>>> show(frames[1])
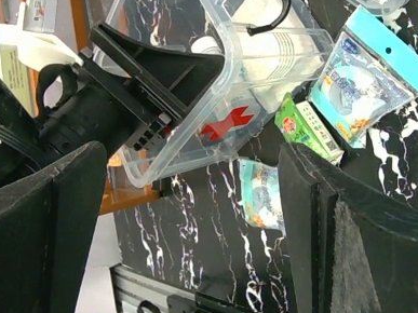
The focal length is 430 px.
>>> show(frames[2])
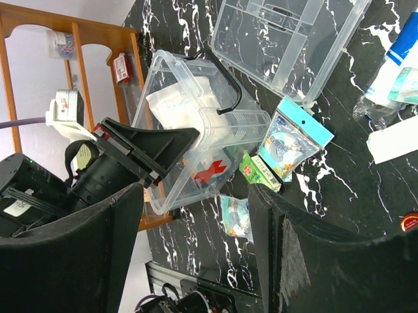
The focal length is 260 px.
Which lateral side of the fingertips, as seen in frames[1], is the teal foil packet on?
right

